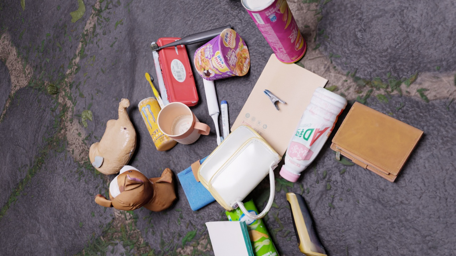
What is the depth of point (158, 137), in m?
0.851
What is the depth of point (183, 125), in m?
0.751
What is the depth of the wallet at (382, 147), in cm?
61.3
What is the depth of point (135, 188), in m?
0.730
